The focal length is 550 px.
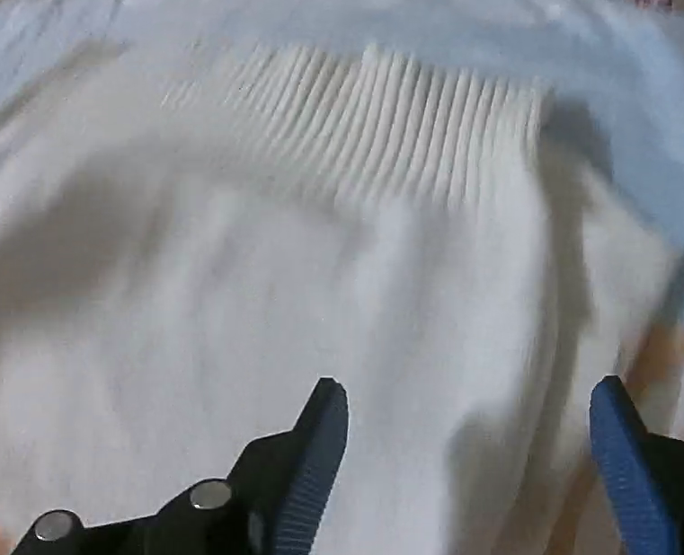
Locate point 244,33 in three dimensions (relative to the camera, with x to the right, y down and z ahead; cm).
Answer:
(-7.0, -15.7, 33.7)

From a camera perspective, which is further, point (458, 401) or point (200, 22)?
point (200, 22)

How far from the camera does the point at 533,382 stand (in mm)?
155

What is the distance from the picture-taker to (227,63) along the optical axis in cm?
31.3

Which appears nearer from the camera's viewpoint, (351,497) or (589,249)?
(351,497)

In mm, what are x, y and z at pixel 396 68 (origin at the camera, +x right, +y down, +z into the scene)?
(25, -105, 265)

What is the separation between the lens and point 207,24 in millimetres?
358

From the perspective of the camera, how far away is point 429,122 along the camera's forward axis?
23.9 centimetres

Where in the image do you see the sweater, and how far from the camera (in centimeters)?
(211, 307), 21.2 centimeters

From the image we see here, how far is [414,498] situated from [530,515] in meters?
0.033

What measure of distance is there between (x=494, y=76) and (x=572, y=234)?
11.9 cm

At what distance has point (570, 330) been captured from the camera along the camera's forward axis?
0.168 meters

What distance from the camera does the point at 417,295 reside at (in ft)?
0.606

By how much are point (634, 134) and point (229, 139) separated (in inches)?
7.71

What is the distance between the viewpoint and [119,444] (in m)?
0.188

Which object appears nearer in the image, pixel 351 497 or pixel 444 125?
pixel 351 497

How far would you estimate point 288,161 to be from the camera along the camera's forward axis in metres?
0.250

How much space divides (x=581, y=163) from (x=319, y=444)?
0.555ft
